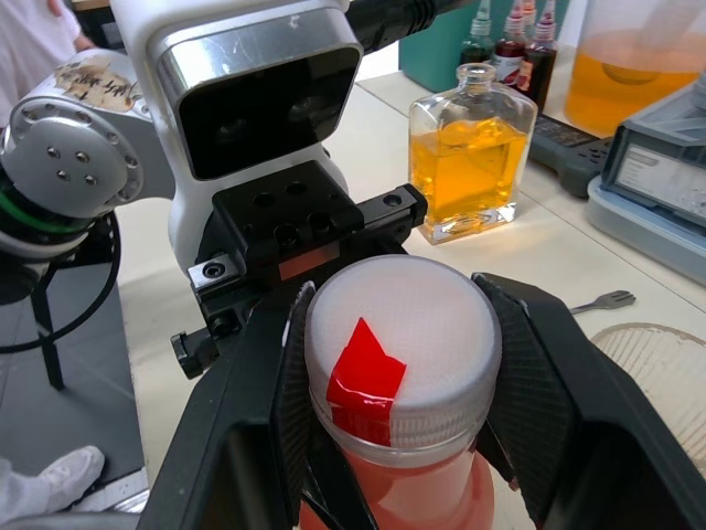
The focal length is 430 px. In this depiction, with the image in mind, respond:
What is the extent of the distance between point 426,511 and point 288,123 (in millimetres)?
100

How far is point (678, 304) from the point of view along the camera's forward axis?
12.91 inches

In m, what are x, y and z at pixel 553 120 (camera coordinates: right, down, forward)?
(0.226, -0.158, 0.489)

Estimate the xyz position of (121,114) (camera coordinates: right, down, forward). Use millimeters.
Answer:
(-92, -58, 170)

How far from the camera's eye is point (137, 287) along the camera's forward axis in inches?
14.24

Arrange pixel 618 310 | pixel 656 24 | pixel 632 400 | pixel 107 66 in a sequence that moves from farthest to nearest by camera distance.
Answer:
pixel 656 24
pixel 618 310
pixel 107 66
pixel 632 400

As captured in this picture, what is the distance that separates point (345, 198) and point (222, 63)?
58 millimetres

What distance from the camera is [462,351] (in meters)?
0.073

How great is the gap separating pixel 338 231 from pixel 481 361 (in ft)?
0.212

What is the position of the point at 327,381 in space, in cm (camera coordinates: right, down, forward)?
(-0.4, 2.1, 7.3)

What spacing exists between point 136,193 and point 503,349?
18.3 cm

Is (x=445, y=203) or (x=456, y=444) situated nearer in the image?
(x=456, y=444)

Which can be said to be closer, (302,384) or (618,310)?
(302,384)

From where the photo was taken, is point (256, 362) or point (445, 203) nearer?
point (256, 362)

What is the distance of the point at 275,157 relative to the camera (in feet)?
0.421

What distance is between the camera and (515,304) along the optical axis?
7.5 cm

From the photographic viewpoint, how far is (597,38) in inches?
18.39

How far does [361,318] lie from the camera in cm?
8.1

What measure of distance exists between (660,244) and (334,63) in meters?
0.349

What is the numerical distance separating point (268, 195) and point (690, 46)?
1.652 ft

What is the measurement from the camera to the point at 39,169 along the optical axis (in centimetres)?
18.2

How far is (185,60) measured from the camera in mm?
83

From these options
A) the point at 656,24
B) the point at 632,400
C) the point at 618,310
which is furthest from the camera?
the point at 656,24
